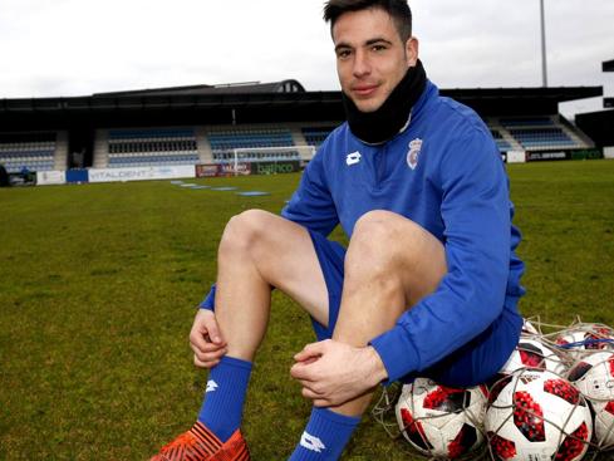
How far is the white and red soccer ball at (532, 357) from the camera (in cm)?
246.7
